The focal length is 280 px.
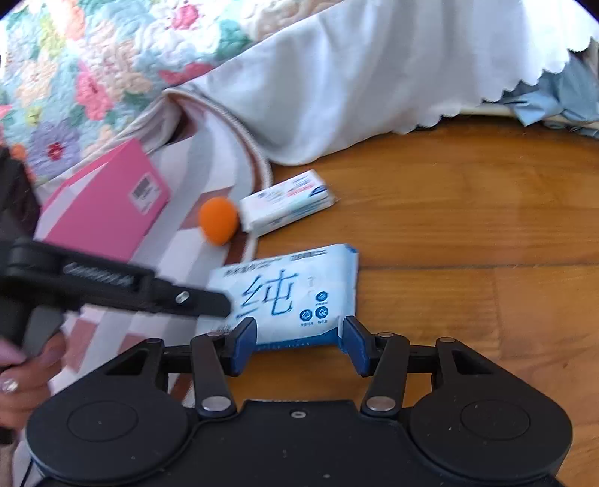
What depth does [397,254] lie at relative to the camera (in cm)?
20.6

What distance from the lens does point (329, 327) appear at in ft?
0.500

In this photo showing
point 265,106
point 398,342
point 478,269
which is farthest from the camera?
point 265,106

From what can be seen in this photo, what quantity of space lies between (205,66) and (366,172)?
23.0cm

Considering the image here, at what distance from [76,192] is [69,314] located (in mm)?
285

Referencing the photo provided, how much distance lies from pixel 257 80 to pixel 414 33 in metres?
0.181

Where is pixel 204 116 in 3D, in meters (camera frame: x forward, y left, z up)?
(0.360, 0.139, 0.214)

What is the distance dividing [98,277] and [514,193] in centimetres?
31.9

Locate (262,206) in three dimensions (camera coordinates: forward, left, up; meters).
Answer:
(0.254, 0.032, 0.049)

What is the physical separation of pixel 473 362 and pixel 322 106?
277 mm

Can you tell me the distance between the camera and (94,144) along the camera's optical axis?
428mm

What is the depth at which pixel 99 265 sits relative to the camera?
0.327 feet

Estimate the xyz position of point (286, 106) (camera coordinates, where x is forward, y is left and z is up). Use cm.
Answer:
(28.5, 1.3, 17.5)

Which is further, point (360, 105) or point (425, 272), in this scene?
point (360, 105)

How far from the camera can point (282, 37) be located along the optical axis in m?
0.207

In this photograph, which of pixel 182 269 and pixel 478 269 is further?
pixel 182 269

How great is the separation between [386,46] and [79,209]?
1.216 ft

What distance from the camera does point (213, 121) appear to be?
0.346m

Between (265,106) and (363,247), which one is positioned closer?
(363,247)

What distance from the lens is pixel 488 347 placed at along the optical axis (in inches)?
5.47

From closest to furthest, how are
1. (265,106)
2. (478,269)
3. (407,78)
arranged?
(478,269)
(407,78)
(265,106)

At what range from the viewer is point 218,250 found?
266mm

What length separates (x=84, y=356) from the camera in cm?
23.3
